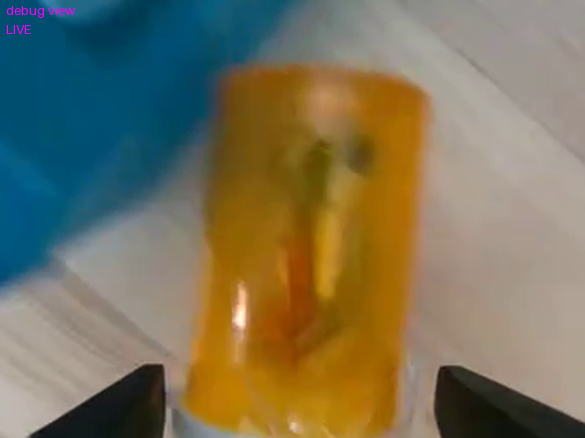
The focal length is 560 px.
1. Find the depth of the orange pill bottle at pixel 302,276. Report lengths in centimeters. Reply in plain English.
9.2 cm.
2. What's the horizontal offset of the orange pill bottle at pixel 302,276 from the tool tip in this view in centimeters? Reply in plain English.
0.3 cm to the left, more or less.
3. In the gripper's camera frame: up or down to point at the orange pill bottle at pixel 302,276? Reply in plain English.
Up, toward the orange pill bottle at pixel 302,276.
